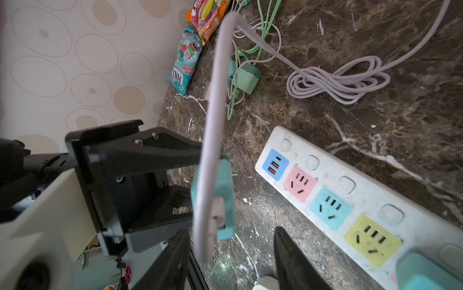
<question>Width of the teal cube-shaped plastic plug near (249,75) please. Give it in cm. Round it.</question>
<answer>approx. 4 centimetres</answer>
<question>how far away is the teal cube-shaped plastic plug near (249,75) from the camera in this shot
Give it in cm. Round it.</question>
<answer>approx. 30 centimetres</answer>
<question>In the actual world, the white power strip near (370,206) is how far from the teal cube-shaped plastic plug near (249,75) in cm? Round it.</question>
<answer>approx. 25 centimetres</answer>
